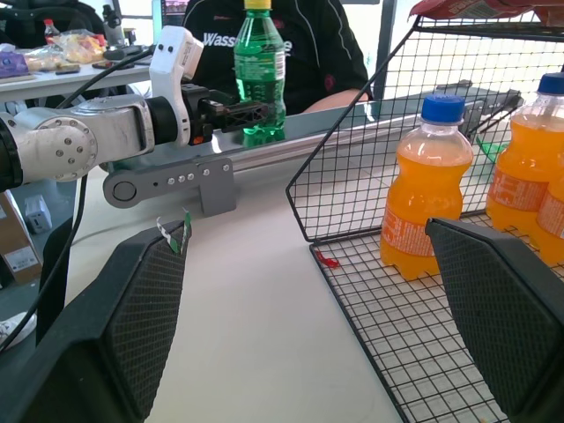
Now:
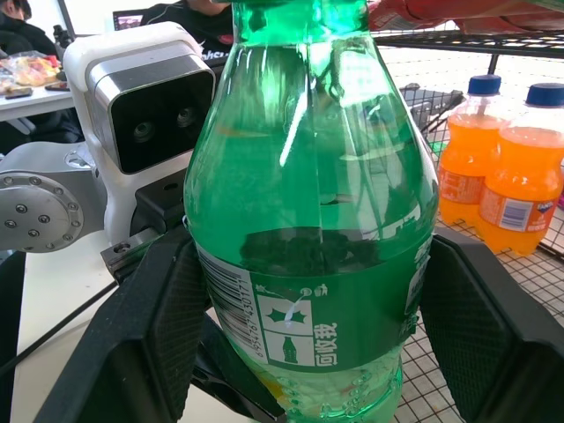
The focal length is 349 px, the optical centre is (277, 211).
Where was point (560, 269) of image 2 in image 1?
out of view
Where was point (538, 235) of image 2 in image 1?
out of view
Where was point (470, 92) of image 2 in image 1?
[540, 91]
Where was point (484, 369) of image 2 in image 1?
on the gripper
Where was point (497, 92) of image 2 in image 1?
out of view
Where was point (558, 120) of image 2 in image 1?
out of view
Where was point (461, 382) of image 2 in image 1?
on the gripper
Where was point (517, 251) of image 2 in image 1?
out of view
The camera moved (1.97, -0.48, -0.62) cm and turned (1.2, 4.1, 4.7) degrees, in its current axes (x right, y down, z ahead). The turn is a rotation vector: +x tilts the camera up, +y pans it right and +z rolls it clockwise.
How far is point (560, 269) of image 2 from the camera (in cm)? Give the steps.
Same point in image 1: out of view, so can't triangulate
Depth ≈ 35.2 cm
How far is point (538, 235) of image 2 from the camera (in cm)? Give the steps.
Same point in image 1: out of view, so can't triangulate
Depth ≈ 34.4 cm
